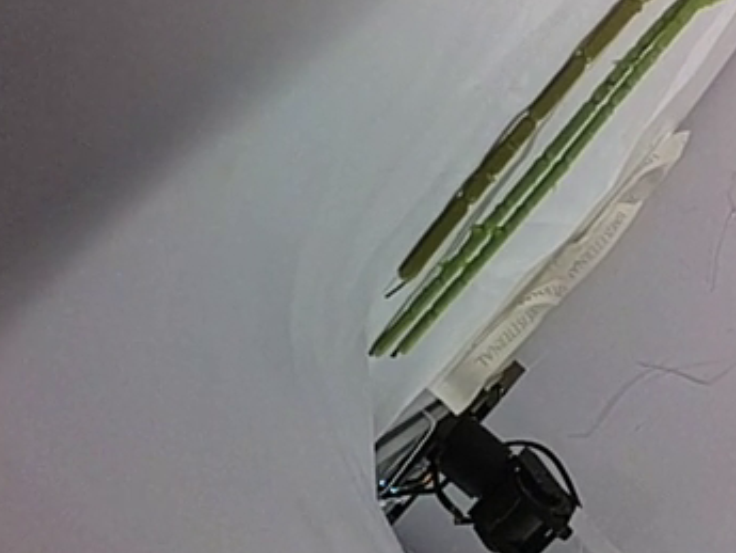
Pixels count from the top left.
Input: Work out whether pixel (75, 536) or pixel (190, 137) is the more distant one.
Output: pixel (190, 137)
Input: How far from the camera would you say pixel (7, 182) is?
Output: ~75mm
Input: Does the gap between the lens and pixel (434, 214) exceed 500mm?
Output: no
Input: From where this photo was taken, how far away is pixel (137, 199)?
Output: ~96mm
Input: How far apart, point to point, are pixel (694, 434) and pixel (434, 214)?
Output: ~683mm
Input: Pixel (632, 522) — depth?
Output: ~796mm
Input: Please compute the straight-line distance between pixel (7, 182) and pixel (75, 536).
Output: ~41mm
